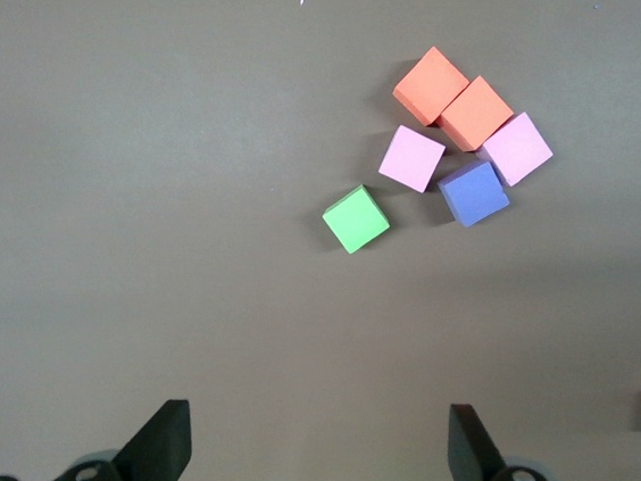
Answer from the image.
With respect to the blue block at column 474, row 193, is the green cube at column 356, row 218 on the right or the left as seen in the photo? left
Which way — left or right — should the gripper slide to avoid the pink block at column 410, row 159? left
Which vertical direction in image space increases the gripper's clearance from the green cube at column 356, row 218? down
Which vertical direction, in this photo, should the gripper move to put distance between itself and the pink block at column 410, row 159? down
